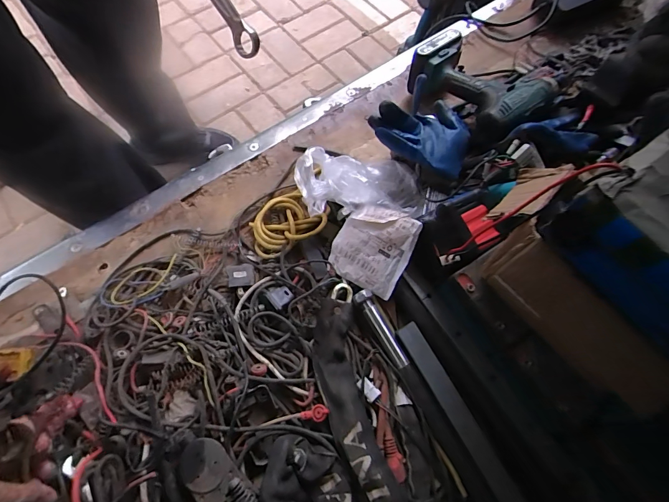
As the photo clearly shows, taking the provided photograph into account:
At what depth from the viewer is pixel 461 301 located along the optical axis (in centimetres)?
44.7

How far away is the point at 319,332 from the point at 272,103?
30.09 inches

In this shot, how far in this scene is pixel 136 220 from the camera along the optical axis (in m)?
0.54

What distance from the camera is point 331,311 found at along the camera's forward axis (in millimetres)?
470

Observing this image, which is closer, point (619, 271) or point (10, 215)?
point (619, 271)

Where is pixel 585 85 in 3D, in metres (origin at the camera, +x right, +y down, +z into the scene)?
(0.398, -0.262, 0.587)

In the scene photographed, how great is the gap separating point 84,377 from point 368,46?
110.9cm

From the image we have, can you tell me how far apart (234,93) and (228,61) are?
12.3cm

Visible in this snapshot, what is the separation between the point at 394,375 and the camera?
1.461 feet

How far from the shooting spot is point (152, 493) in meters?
0.36

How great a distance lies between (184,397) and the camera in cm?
42.6

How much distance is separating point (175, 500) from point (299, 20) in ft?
4.09

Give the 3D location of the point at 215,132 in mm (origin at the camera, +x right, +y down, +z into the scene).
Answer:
(-292, -290, 909)

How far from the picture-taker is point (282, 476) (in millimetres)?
381

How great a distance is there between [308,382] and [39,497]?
0.25 meters

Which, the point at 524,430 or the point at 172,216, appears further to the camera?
the point at 172,216

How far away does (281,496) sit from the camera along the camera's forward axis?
0.37 m

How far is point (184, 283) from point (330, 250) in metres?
0.20

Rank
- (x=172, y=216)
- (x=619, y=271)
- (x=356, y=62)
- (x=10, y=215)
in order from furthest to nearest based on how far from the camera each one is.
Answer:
(x=356, y=62)
(x=10, y=215)
(x=172, y=216)
(x=619, y=271)

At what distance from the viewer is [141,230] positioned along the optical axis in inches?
21.07

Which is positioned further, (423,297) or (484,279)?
(423,297)

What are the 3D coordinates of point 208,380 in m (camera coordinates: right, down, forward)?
(-0.145, 0.150, 0.429)

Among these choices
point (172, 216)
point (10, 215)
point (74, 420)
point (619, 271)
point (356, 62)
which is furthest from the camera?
point (356, 62)
